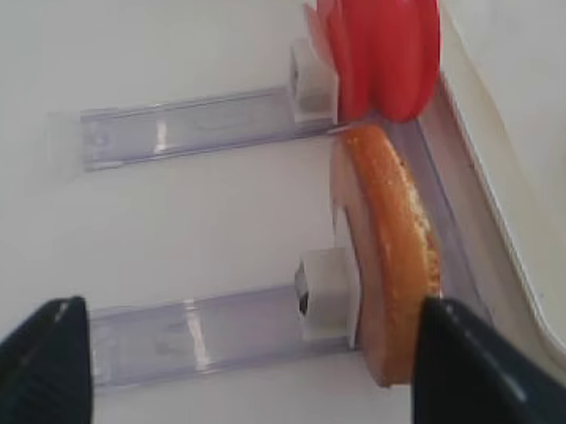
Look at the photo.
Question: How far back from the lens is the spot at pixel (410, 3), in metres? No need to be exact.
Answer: Approximately 0.33 metres.

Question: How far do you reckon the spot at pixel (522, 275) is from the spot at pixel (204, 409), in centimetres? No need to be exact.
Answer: My estimate is 15 centimetres.

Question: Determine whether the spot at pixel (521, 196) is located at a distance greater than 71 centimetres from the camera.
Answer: nope

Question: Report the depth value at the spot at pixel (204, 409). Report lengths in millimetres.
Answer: Depth: 322 millimetres.

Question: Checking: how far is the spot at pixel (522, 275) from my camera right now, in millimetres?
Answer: 345 millimetres from the camera.

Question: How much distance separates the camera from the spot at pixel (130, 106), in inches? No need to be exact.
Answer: The spot at pixel (130, 106) sits about 16 inches away.

